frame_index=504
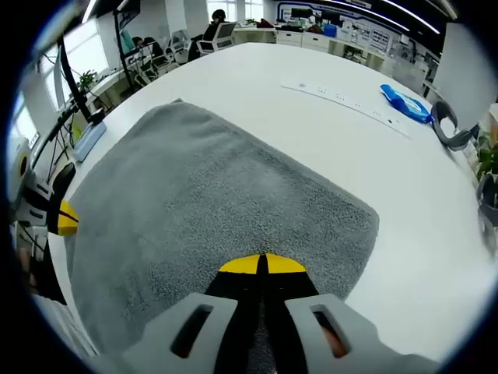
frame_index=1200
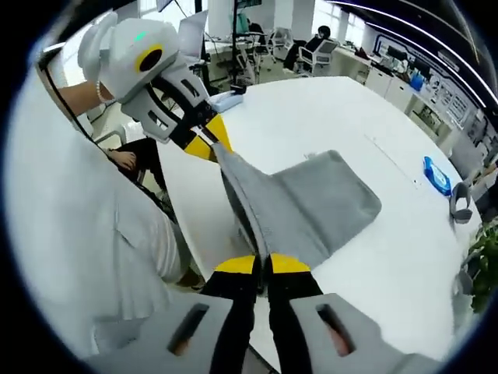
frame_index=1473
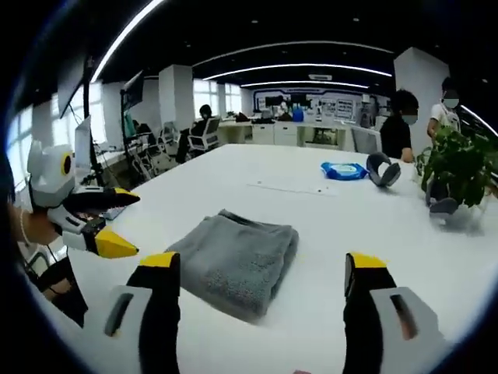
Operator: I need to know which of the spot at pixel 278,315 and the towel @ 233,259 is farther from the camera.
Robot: The towel @ 233,259
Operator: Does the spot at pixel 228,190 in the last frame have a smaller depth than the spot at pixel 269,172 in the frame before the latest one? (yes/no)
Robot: No
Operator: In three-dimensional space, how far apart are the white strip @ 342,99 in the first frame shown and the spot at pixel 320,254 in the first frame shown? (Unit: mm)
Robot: 296 millimetres
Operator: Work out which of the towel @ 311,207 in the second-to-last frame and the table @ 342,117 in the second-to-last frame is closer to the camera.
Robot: The towel
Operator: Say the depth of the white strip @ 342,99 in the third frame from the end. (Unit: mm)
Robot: 268 millimetres
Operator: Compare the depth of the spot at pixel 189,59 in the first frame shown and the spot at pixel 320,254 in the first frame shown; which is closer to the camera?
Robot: The spot at pixel 320,254 in the first frame shown
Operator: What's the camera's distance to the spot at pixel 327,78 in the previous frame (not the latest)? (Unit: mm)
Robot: 750 millimetres
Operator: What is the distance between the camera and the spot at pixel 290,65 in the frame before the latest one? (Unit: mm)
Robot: 2571 millimetres
